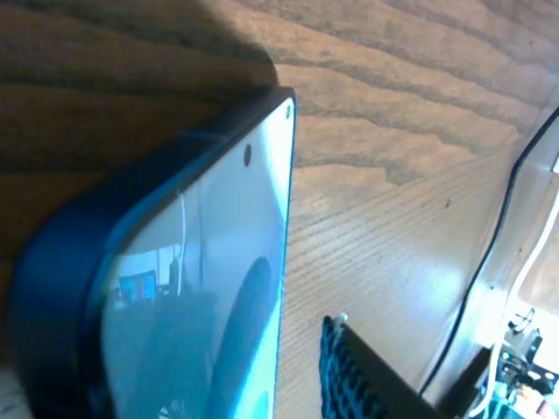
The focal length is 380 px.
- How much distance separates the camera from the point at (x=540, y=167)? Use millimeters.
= 394
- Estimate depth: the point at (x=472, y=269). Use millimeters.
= 329
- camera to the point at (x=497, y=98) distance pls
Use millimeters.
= 215
